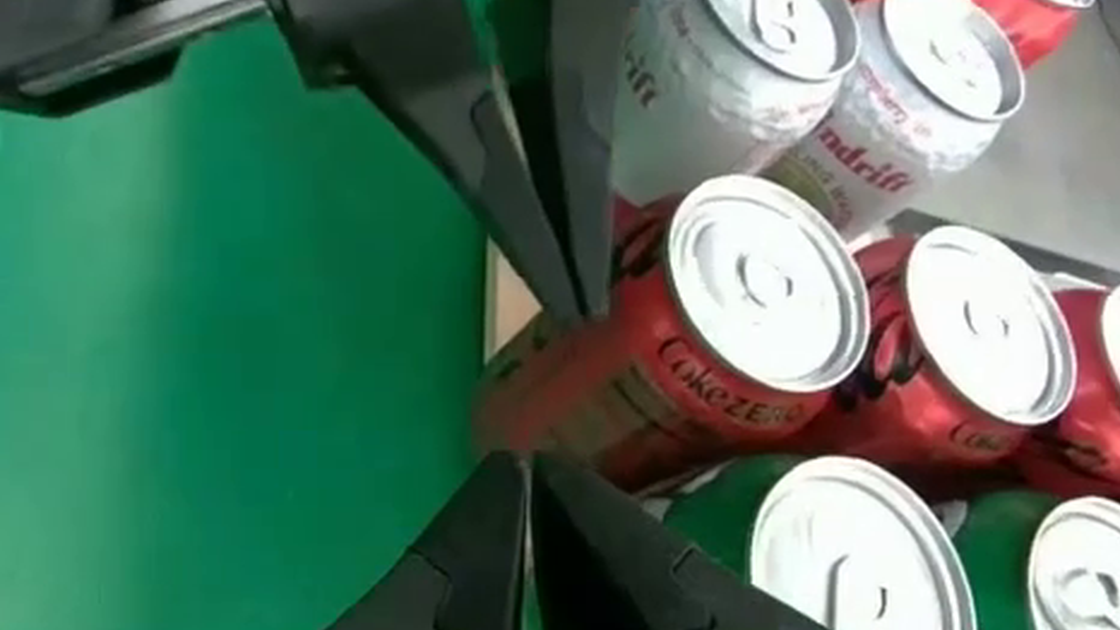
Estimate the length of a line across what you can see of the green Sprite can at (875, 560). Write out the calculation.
Real span: about 5.8 cm
Opposite edges: (722, 471), (974, 618)
Span in the image = sqrt((974 - 722)^2 + (618 - 471)^2) = 292 px
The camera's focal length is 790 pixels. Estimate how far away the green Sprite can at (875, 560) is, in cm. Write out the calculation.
Distance from the camera = focal length * real span / span in the image = 790 * 5.8 / 292 = 15.7 cm
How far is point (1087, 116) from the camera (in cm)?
221.4
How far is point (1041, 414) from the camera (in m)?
0.19
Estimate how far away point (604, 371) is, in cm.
18.6
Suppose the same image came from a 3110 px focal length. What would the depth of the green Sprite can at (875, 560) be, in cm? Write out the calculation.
Distance from the camera = focal length * real span / span in the image = 3110 * 5.8 / 292 = 61.8 cm
